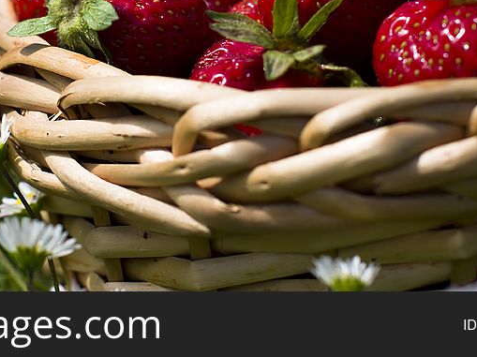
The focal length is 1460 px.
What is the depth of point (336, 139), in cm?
28.6
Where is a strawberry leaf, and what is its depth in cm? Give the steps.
Pixel: (241, 29)
Opposite edges: (206, 12), (275, 43)
Size in pixels = √((275 - 206)² + (43 - 12)²) = 76 px
Actual size ≈ 1.7 cm
Distance = focal length · actual size / size in pixels = 1460 · 1.7 / 76 = 32.7 cm
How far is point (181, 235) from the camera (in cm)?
29.8
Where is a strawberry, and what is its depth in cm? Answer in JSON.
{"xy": [123, 9], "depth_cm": 33.9}
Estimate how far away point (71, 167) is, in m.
0.311
